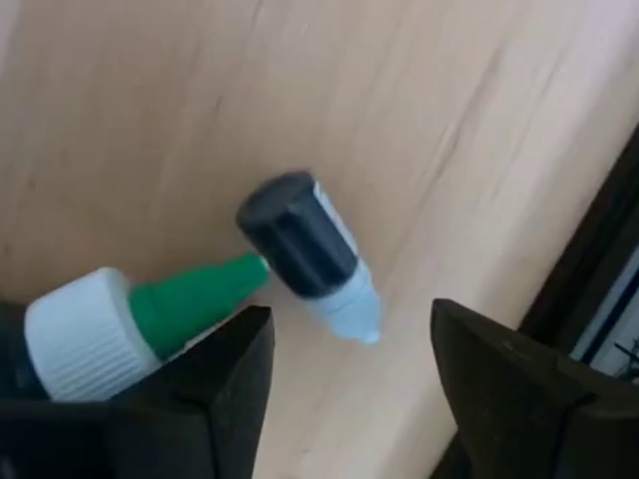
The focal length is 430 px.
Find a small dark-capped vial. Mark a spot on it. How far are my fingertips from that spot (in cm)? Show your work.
Where the fingertips would meet: at (353, 316), depth ≈ 10.9 cm
Small dark-capped vial: at (304, 253), depth ≈ 8.1 cm
Forward = object depth - fingertip depth = 8.1 - 10.9 = -2.8 cm
Right of the fingertips ≈ -1.2 cm
Down from the fingertips ≈ -1.7 cm
Total distance = sqrt(forward^2 + right^2 + down^2) = sqrt((-2.8)^2 + (-1.2)^2 + (-1.7)^2) = 3.5 cm
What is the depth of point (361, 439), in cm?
13.3
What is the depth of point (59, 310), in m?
0.07
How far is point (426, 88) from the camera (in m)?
0.10
